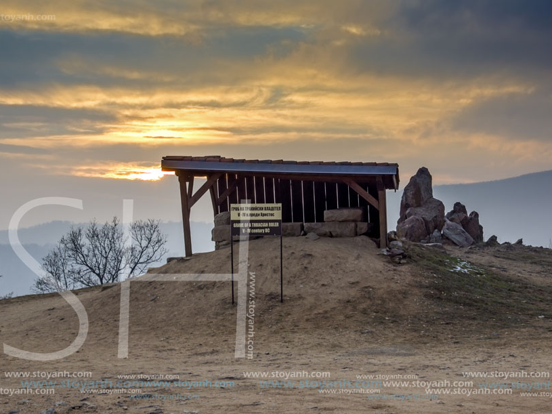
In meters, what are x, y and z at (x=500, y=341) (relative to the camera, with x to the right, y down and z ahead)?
(5.43, 3.26, 14.35)

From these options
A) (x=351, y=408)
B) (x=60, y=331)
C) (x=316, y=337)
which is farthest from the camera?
(x=60, y=331)

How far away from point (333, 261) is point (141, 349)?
285 inches

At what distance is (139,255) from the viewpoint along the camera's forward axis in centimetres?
4247

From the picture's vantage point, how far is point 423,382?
1045cm

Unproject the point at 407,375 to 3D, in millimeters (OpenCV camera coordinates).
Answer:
(2470, 3170, 11141)

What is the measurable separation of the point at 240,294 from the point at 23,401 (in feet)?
32.9

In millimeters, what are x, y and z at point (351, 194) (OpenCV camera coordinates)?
(2888, -468, 22760)

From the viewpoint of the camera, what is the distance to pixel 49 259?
4488cm

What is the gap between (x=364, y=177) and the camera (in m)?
21.9

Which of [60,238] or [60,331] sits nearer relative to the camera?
[60,331]

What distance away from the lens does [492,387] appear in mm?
9872

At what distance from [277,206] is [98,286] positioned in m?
13.8

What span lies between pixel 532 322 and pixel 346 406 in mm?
9908

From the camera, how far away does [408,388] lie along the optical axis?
396 inches

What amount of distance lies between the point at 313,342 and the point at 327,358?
5.91 ft

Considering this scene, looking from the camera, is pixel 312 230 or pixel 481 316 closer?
pixel 481 316

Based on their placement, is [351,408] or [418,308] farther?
[418,308]

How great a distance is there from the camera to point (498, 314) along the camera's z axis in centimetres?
1748

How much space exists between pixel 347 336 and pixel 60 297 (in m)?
15.6

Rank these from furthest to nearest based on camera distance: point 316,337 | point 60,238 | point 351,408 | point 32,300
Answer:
point 60,238, point 32,300, point 316,337, point 351,408

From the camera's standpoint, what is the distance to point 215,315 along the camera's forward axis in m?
18.0

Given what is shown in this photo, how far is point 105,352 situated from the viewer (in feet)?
50.5
